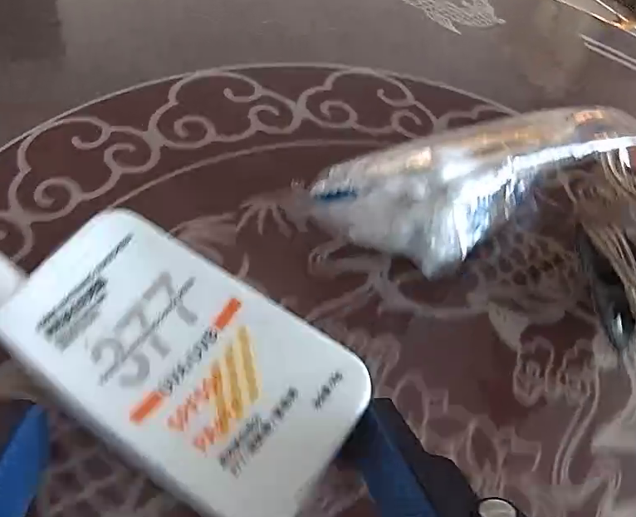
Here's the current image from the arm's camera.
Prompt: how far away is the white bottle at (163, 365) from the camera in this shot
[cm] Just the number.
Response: 10.5

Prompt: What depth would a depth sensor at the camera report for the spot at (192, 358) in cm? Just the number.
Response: 10.7

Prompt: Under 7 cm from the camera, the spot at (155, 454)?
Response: no

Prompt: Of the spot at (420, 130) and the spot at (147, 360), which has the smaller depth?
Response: spot at (147, 360)

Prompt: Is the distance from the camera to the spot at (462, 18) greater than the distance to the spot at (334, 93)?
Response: yes

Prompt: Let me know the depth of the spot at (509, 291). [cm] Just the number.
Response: 15.8

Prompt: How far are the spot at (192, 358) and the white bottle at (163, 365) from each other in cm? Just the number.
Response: 0.6

